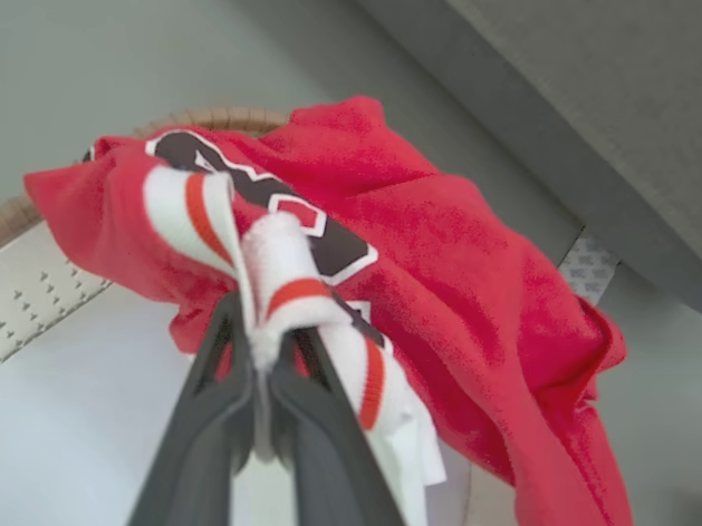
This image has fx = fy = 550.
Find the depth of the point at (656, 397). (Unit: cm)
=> around 46.0cm
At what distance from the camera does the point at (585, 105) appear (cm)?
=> around 32.8cm
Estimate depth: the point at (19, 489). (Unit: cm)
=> around 22.7cm
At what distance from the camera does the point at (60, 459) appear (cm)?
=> around 23.9cm
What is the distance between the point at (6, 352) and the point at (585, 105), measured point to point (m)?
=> around 0.336m
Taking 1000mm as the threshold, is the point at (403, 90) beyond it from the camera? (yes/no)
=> no
